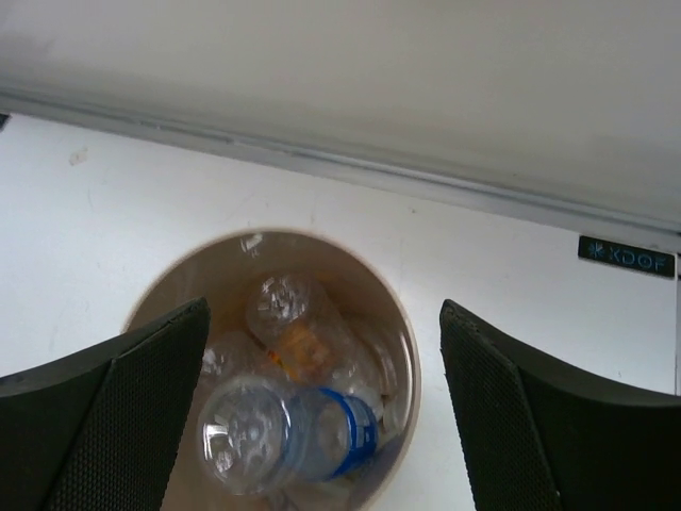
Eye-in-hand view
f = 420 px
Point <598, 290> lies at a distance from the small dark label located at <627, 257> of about 5.9 centimeters.
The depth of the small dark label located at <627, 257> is 50.3 centimeters.
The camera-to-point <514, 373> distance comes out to 8.4 centimeters.
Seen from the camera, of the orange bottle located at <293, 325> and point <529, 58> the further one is point <529, 58>.
